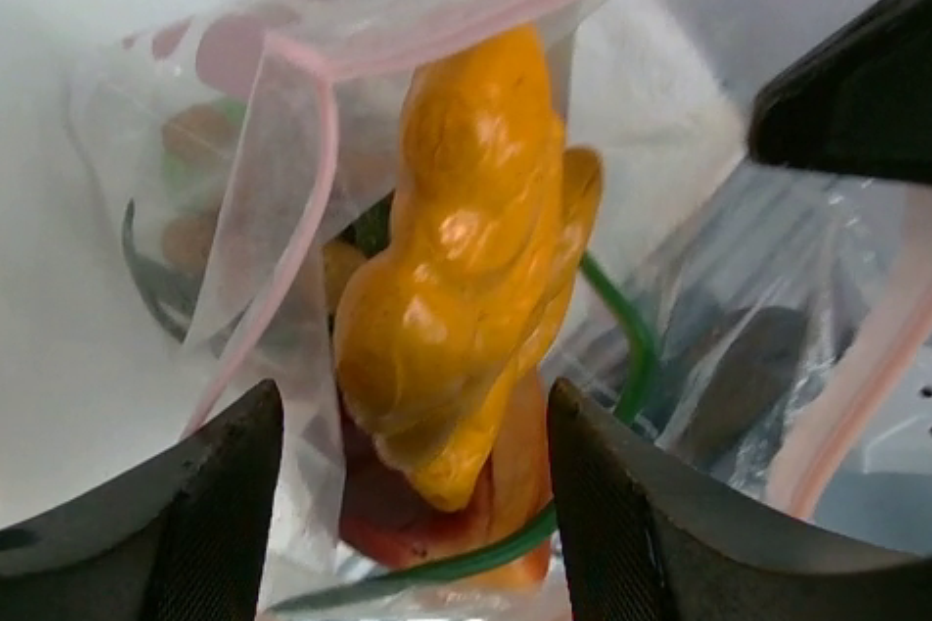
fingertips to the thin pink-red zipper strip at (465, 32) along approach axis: 0.024 m
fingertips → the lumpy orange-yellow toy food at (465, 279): 0.033 m
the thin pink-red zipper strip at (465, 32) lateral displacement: 0.010 m to the right
